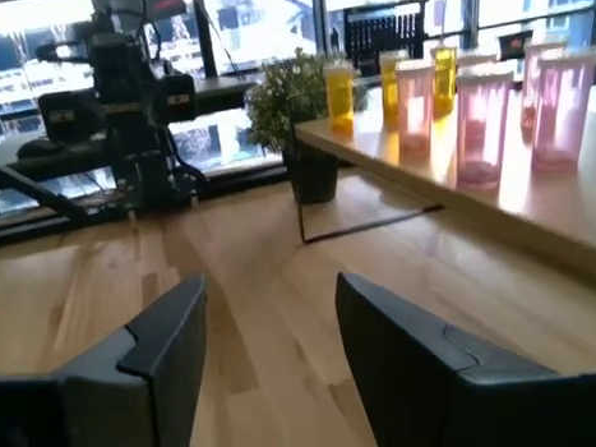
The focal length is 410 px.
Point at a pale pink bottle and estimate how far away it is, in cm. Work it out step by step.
Location: (569, 64)
Edges: (561, 168), (570, 50)
Size in pixels = √((570 − 561)² + (168 − 50)²) = 118 px
Physical size ≈ 6.5 cm
Distance from the camera = focal length × physical size ÷ size in pixels = 410 × 6.5 ÷ 118 = 22.6 cm
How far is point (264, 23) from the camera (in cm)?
339.7
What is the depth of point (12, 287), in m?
0.533
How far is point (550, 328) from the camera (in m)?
0.325
